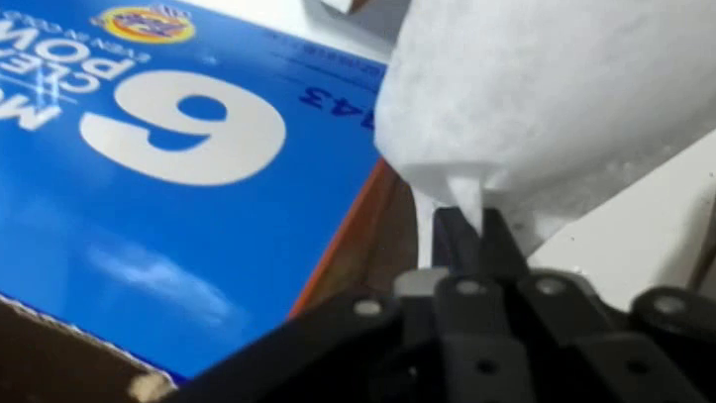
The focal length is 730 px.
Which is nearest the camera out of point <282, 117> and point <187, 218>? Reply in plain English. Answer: Going with point <187, 218>.
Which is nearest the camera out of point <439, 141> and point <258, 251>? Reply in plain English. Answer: Going with point <439, 141>.
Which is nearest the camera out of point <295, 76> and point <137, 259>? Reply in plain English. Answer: Going with point <137, 259>.
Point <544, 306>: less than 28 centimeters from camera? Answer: Yes.
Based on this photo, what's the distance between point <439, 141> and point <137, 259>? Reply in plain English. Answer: Close to 11.6 centimeters.
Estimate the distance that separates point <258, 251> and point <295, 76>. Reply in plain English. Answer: Close to 13.5 centimeters.
